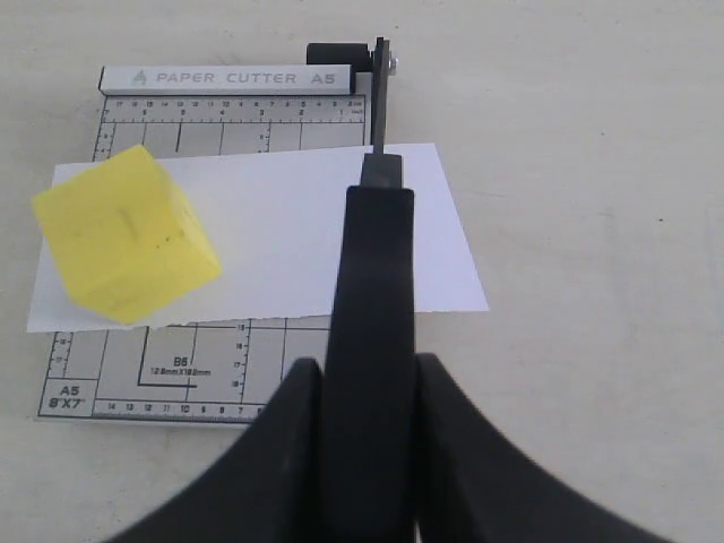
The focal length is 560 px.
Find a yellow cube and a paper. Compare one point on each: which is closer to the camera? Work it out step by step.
Yellow cube: at (131, 249), depth ≈ 26.6 cm
Paper: at (269, 208), depth ≈ 33.4 cm
Compare the depths: 26.6 < 33.4
Closer: yellow cube
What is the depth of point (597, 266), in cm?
34.3
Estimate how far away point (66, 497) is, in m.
0.325
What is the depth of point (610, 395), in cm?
31.8
